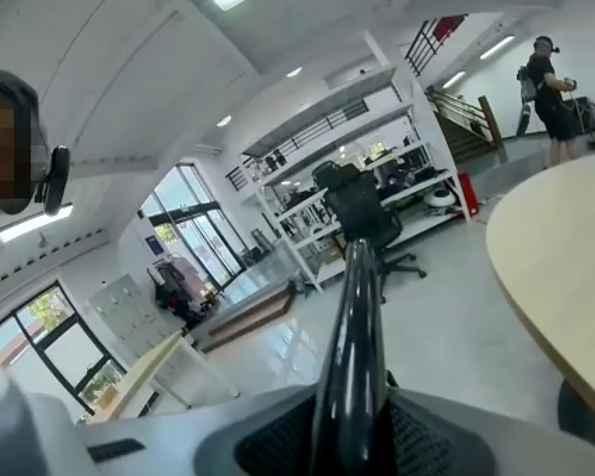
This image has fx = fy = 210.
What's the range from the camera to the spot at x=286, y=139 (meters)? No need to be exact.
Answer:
2.7 m
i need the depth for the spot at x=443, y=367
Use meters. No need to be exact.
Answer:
0.7 m
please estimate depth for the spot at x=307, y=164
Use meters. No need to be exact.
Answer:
2.6 m
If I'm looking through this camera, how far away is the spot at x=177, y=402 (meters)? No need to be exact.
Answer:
2.1 m
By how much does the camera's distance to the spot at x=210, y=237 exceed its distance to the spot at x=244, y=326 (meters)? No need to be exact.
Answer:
4.1 m
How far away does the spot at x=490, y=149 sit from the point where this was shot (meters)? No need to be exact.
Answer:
3.5 m
